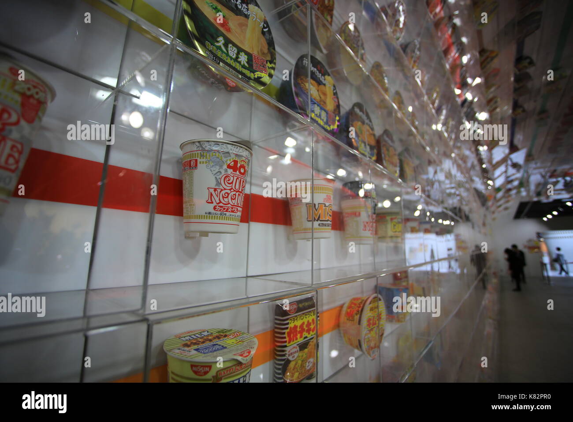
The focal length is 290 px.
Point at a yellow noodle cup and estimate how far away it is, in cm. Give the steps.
Pixel: (210, 356)
Edges: (168, 358), (254, 353)
Span in pixels = √((254 - 168)² + (358 - 353)²) = 86 px
Actual span ≈ 11.2 cm
Distance = focal length · actual span / span in pixels = 290 · 11.2 / 86 = 37.8 cm
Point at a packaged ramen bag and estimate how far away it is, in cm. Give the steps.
Pixel: (295, 340)
Edges: (293, 382), (298, 299)
Span in pixels = √((298 - 293)² + (382 - 299)²) = 83 px
Actual span ≈ 16.2 cm
Distance = focal length · actual span / span in pixels = 290 · 16.2 / 83 = 56.6 cm
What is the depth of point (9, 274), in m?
0.34
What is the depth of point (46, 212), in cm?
36.3
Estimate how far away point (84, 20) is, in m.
0.41
